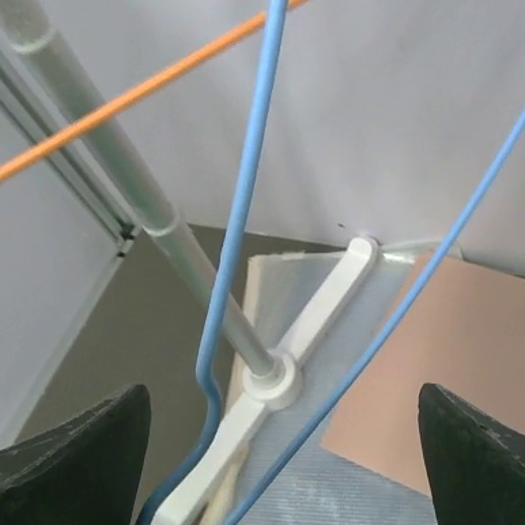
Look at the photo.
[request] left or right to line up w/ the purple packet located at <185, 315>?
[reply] This image doesn't seem to have a purple packet in it.
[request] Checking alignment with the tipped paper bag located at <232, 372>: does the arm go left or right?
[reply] I don't see the tipped paper bag anywhere in the frame.
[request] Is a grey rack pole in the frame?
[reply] yep
